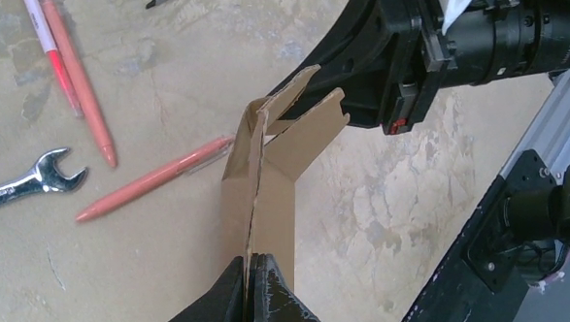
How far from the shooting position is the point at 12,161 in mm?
295

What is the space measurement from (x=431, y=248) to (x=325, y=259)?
14.2 centimetres

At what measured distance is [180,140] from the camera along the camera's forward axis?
356 mm

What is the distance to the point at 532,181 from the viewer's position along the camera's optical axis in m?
0.56

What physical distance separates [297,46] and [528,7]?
0.23 metres

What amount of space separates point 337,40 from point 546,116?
0.49 metres

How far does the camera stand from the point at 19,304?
278mm

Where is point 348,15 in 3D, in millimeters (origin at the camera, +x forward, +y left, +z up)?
(249, -36, 84)

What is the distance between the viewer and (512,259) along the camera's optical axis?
1.632ft

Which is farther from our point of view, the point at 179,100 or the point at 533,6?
the point at 179,100

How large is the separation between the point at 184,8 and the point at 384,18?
0.757 ft

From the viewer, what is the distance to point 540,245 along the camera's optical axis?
19.41 inches

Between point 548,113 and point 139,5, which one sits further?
point 548,113

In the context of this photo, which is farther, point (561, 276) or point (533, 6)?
point (561, 276)

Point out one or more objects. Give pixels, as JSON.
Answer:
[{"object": "cardboard", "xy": [259, 193]}]

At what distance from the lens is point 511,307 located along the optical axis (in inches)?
19.49

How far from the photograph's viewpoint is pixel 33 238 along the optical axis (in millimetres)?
291

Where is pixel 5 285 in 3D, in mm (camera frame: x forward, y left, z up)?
(277, 194, -86)
